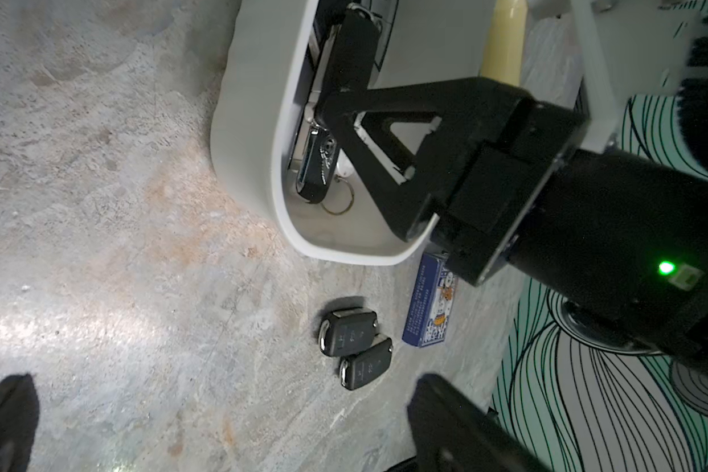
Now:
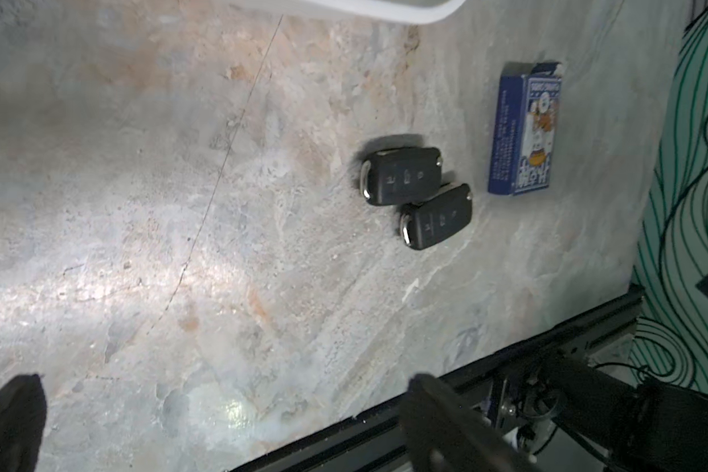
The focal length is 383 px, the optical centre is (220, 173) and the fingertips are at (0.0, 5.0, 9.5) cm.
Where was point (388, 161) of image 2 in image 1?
[342, 323]
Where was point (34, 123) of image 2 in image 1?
[107, 290]
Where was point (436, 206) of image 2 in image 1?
[367, 357]
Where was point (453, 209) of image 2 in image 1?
[379, 359]
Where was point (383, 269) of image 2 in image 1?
[321, 401]
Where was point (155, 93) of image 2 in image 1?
[194, 267]
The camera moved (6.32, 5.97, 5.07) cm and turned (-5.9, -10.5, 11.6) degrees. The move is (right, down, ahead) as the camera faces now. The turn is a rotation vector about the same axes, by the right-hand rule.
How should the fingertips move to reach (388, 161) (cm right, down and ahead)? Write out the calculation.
Match in image 1: (342, 323)
Lens distortion: small, but non-square pixels can throw off triangulation
Depth by eye ≈ 23.4 cm
Right of the camera = (x - centre x) * depth / focal length = (388 - 220) * 23.4 / 383 = 10.3 cm
Down from the camera = (y - centre y) * depth / focal length = (161 - 173) * 23.4 / 383 = -0.7 cm
Offset = (right, down, depth) - fingertips = (10.3, -0.7, 23.4) - (0.0, 5.0, 9.5) = (10.3, -5.7, 13.9) cm
Between the fingers? no
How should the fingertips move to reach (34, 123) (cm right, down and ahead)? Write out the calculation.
Match in image 1: (107, 290)
Lens distortion: small
Without the rotation = (107, 290) rotated by (5.9, 10.5, -11.6) degrees = (202, 258)
Parallax in x = 202 - 34 = 168 px
Pixels from centre = 202 - 220 = -18 px
Depth = (focal length * move right - pixels from centre * move ahead) / parallax = (383 * 6.32 - (-18) * 5.07) / 168 = (2420.56 - (-91.26)) / 168 = 2511.82 / 168 = 15.0 cm
Right of the camera ≈ -7.2 cm
Down from the camera ≈ -1.8 cm
Offset = (right, down, depth) - fingertips = (-7.2, -1.8, 15.0) - (0.0, 5.0, 9.5) = (-7.2, -6.8, 5.5) cm
Between the fingers? no
